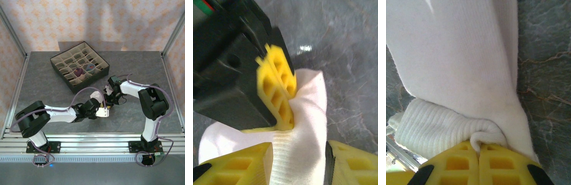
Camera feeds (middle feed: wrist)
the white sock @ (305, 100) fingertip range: 35mm.
